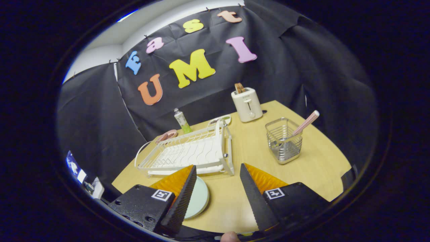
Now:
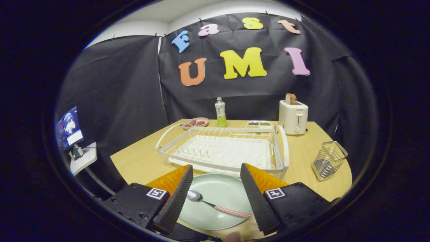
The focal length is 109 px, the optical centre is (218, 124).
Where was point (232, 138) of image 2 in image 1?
[194, 142]
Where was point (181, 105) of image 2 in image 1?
[152, 124]
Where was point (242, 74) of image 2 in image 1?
[194, 79]
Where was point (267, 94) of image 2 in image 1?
[221, 90]
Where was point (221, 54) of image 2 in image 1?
[170, 66]
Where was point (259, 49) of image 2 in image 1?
[202, 50]
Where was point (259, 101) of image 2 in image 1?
[216, 99]
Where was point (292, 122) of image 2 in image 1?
[244, 110]
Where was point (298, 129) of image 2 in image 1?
[253, 114]
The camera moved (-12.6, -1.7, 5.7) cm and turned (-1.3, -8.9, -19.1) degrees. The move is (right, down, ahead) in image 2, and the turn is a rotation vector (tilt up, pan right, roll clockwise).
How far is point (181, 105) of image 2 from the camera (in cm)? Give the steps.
Match in image 1: (152, 124)
Lens distortion: too large to triangulate
Depth ≈ 104.4 cm
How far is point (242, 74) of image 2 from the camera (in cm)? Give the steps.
Match in image 1: (194, 79)
Lens distortion: too large to triangulate
Depth ≈ 75.7 cm
